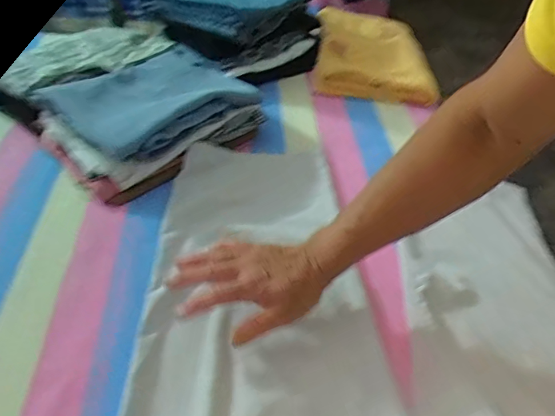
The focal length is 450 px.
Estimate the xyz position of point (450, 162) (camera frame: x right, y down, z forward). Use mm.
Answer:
(141, -37, 367)

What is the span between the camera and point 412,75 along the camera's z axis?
2.557 feet

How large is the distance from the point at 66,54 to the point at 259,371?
64.7 centimetres

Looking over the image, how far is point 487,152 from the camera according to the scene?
34.9 cm

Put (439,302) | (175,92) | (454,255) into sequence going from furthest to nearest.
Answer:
(175,92) > (454,255) > (439,302)

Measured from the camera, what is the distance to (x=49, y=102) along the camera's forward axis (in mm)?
618

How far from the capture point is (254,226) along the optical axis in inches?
22.05

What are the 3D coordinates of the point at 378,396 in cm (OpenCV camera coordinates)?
(9.1, 17.0, 40.6)

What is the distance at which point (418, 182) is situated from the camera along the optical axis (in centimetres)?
38.1

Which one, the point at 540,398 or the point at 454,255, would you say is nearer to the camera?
the point at 540,398

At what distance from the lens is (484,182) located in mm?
366

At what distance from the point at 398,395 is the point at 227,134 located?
0.409 meters

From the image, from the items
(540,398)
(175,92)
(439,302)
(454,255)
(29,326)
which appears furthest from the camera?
(29,326)

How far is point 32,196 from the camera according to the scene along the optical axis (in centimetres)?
65.3

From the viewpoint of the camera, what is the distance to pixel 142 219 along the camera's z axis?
1.845ft

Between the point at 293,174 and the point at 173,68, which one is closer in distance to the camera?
the point at 293,174

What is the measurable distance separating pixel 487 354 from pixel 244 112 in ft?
1.440

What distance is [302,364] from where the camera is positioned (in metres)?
0.428

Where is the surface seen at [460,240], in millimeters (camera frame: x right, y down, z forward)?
(226, 40, 557)

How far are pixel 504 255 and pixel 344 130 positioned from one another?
292mm

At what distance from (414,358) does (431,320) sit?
0.159ft

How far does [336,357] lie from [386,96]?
0.492 meters
